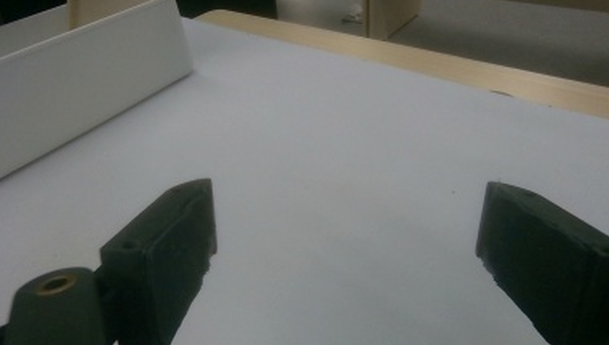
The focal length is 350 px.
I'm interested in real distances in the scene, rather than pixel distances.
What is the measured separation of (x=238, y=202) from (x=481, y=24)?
225.5 cm

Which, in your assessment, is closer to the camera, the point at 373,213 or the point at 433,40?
the point at 373,213

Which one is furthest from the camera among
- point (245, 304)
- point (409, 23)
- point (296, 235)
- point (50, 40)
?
point (409, 23)

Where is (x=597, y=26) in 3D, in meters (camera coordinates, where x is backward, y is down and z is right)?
(-1.838, -0.797, 1.593)

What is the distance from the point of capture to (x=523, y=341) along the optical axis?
0.581 feet

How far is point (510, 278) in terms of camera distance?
8.5 cm

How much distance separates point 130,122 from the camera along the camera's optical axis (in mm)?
375

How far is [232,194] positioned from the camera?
28.3cm

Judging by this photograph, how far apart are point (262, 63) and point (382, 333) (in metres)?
0.352

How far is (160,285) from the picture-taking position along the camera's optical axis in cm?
6.7

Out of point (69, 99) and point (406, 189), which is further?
point (69, 99)

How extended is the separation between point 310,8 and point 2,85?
2.497 m

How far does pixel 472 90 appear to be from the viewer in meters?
0.346

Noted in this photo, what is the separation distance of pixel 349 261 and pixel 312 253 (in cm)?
2.5

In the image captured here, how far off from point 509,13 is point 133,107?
2411 millimetres

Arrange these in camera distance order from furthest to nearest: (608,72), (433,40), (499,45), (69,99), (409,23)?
1. (409,23)
2. (433,40)
3. (499,45)
4. (608,72)
5. (69,99)

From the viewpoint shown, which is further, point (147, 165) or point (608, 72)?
point (608, 72)

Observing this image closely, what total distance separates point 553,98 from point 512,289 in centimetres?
35.8

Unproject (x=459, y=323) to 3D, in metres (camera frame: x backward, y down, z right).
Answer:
(-0.187, 0.083, 0.085)

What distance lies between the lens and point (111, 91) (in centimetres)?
36.9

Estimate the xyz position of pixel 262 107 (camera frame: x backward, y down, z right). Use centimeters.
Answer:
(-36.8, -6.8, -4.3)

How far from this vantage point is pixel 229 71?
1.423ft

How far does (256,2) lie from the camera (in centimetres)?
146.9
